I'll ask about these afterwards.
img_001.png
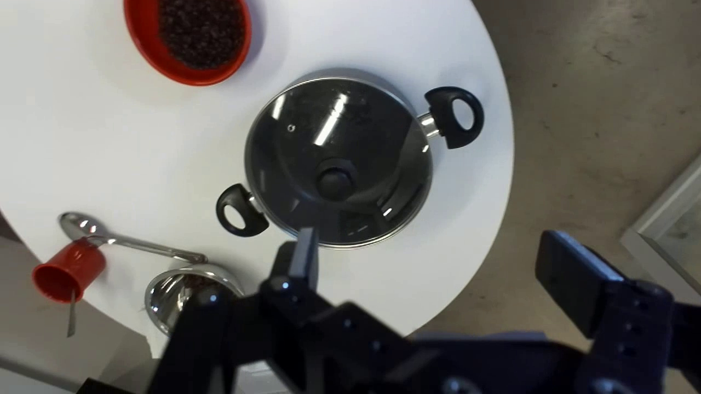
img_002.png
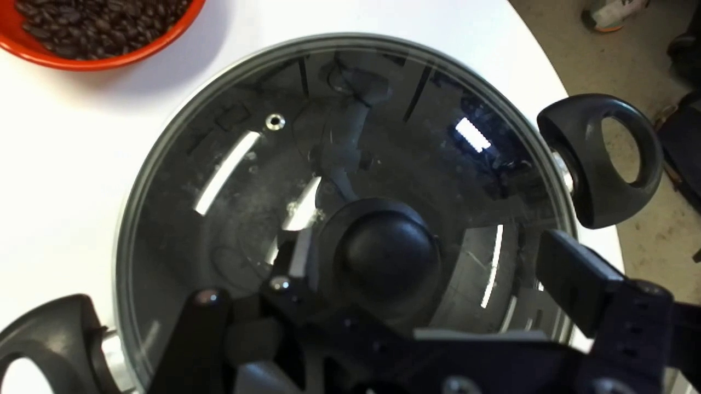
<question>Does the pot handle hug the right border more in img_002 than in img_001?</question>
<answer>yes</answer>
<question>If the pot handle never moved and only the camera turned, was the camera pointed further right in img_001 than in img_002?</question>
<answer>yes</answer>
